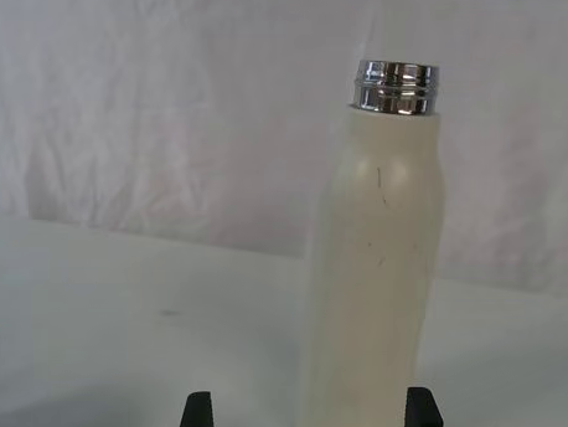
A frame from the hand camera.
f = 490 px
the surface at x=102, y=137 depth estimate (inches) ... 25.8
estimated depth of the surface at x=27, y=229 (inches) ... 24.2
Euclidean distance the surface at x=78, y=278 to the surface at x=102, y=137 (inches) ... 9.2
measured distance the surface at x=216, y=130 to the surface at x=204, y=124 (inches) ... 0.7
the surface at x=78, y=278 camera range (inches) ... 19.5
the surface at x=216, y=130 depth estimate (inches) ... 24.2
